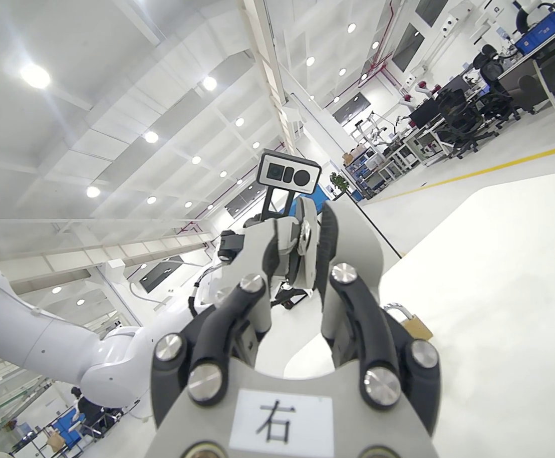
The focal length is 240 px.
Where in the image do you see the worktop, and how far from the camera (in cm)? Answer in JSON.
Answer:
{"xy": [487, 269], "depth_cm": 29.8}

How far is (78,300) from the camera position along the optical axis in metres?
4.95

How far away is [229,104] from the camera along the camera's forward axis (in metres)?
4.30

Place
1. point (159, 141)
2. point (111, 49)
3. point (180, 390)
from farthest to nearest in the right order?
point (159, 141) → point (111, 49) → point (180, 390)

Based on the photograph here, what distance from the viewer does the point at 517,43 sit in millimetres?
1950

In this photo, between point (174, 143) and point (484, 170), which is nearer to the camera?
point (484, 170)

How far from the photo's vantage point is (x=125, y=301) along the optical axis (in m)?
4.70

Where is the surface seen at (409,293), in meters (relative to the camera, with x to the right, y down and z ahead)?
(0.226, 0.110, 0.397)

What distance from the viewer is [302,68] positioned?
14.919 ft

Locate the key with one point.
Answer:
(304, 234)

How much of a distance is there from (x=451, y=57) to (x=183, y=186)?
241.96 inches

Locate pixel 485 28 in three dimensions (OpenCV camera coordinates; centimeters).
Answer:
(299.1, -288.1, 297.6)

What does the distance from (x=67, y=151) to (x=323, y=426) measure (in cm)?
410.5

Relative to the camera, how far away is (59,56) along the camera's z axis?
2211 mm

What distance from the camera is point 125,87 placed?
2.83 meters

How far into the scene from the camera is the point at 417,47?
499.5 cm

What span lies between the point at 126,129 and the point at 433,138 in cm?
496.0

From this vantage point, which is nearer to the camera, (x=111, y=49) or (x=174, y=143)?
(x=111, y=49)

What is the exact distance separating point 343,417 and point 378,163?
236.94 inches
